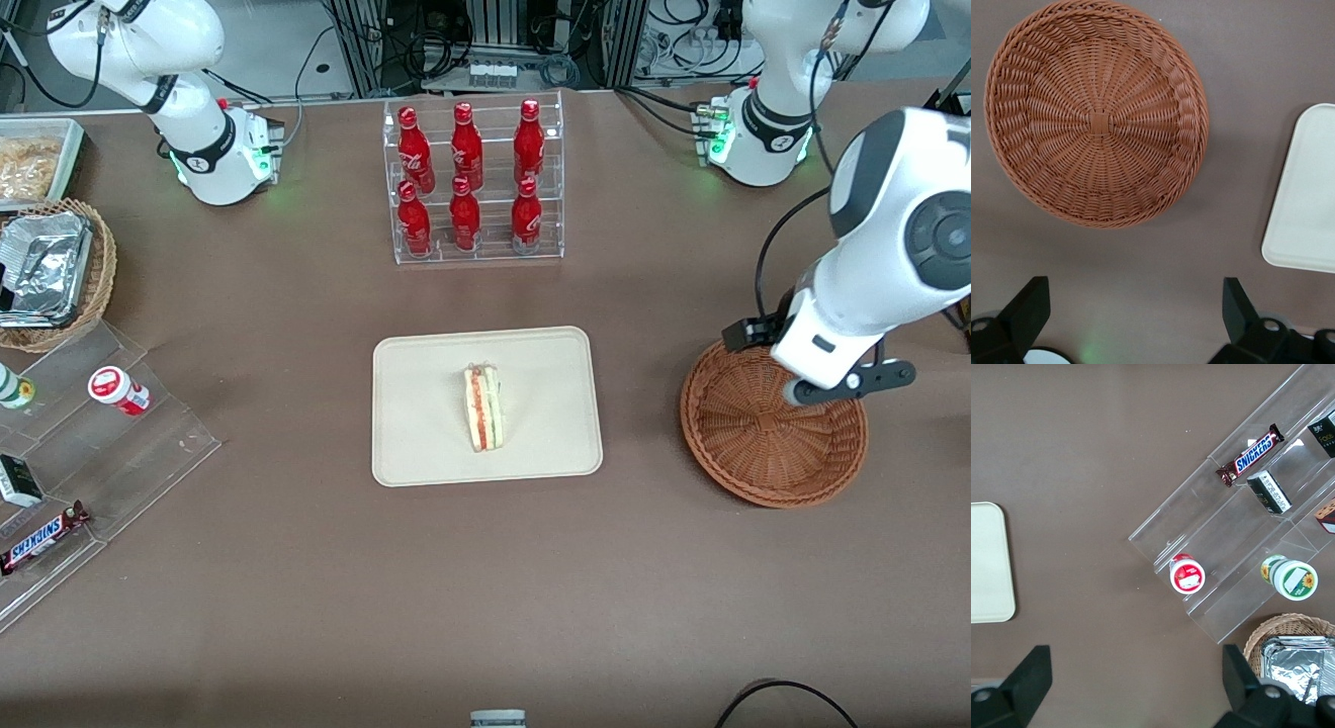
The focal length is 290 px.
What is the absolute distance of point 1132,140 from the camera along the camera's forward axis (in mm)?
427

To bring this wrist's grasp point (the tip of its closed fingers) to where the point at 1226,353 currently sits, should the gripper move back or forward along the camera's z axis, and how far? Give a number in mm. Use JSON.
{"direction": "back", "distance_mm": 82}

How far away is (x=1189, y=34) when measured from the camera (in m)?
0.386

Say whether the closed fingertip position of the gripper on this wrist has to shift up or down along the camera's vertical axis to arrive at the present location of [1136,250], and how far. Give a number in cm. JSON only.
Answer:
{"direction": "down", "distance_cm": 6.3}

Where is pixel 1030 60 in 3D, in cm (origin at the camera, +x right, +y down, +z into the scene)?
(-15.9, -15.8, 38.6)

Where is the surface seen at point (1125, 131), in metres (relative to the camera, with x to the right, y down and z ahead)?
(-0.038, -0.072, 0.423)

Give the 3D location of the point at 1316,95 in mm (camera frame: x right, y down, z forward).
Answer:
(225, -120, 399)

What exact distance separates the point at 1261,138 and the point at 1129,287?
0.345 metres

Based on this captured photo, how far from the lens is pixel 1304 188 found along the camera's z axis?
1.457 feet

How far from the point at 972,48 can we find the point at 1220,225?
17.55 inches

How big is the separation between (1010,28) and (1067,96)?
11.6 cm

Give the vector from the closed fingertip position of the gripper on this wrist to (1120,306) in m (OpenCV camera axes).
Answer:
(-0.054, 0.182, 0.392)

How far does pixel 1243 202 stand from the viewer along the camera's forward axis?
0.461 m

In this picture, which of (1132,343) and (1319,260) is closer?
(1319,260)

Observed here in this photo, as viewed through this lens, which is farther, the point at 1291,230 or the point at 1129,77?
the point at 1291,230

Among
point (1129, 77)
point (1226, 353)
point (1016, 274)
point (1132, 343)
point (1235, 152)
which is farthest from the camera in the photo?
point (1132, 343)

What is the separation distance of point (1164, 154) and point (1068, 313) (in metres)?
0.374

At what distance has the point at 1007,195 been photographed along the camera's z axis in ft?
1.611

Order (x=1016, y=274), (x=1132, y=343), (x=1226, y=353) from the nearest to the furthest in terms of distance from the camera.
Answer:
(x=1226, y=353), (x=1016, y=274), (x=1132, y=343)

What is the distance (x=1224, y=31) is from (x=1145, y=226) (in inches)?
12.20

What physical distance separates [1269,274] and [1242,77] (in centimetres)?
33.2

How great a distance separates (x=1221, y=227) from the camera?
18.89 inches

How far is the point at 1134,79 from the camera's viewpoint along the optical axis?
0.398 meters

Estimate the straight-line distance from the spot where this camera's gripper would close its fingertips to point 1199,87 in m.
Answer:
0.260

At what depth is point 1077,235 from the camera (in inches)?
19.96

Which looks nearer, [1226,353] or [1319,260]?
[1226,353]

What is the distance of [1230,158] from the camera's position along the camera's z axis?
439 millimetres
